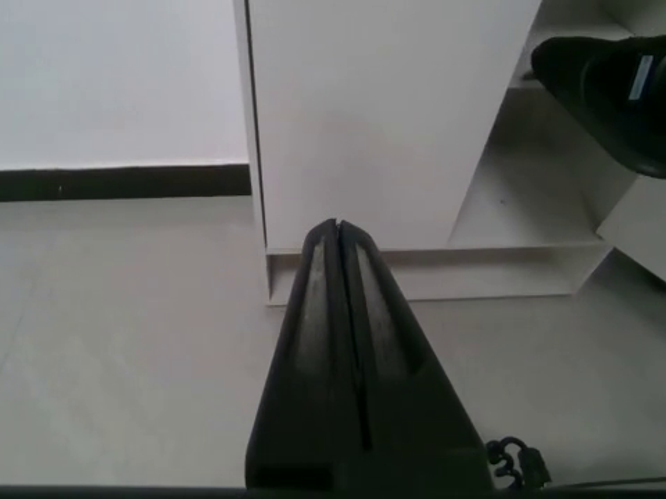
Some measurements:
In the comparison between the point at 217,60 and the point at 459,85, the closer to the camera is the point at 459,85.
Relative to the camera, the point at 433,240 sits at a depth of 50.0 cm.
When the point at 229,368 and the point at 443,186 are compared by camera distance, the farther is the point at 229,368.
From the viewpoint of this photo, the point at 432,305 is 59.9 cm away.
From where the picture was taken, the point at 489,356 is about 55.8 cm away.
